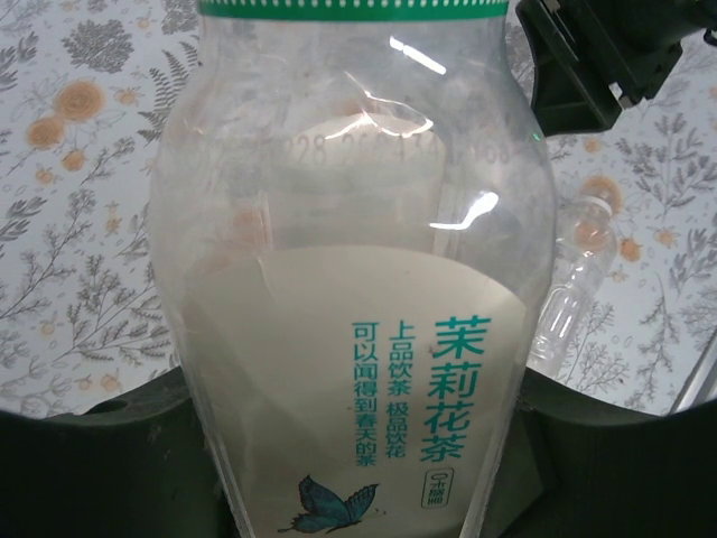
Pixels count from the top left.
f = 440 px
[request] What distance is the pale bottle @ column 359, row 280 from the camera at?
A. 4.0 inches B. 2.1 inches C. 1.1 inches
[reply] B
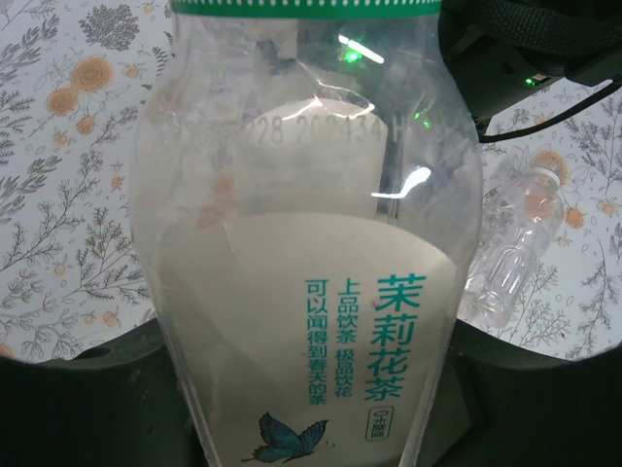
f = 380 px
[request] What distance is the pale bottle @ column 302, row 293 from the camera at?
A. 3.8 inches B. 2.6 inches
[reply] B
